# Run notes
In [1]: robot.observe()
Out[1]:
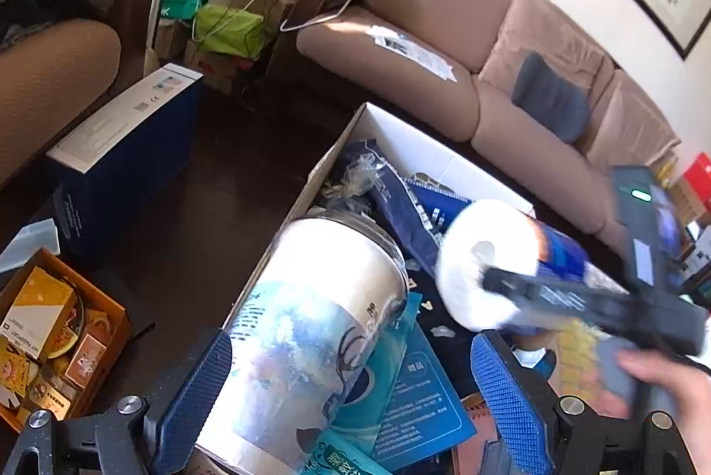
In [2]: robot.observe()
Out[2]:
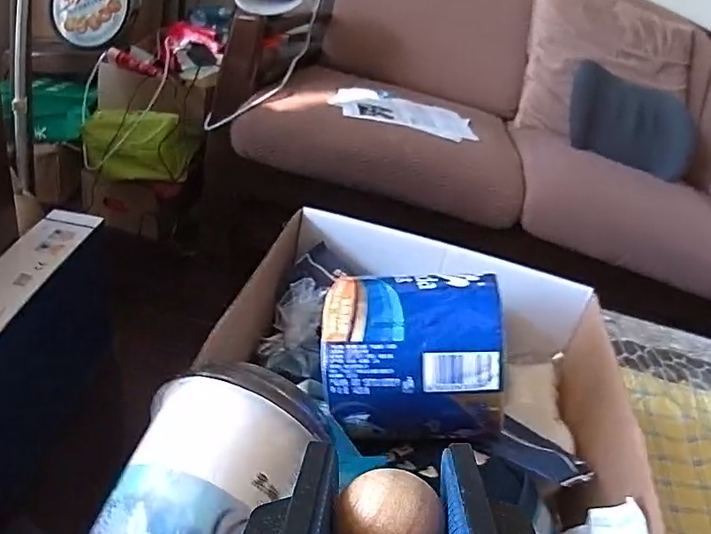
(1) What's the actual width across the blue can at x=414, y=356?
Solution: 97 mm
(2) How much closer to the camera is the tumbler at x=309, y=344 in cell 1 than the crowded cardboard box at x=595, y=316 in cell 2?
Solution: 268 mm
